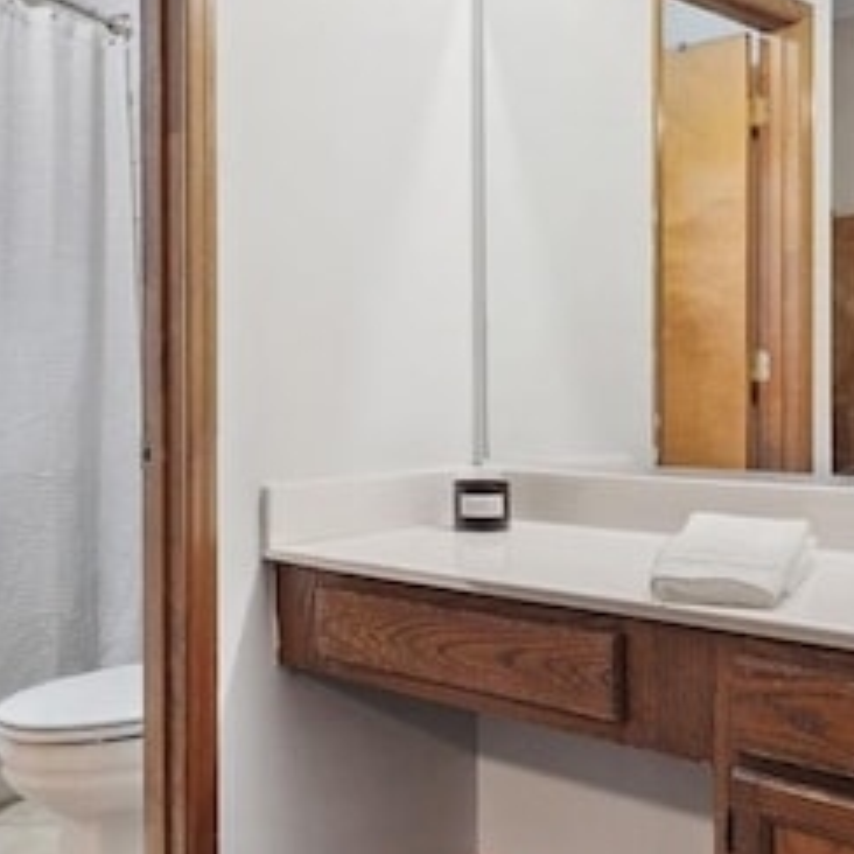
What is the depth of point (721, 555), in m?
1.439
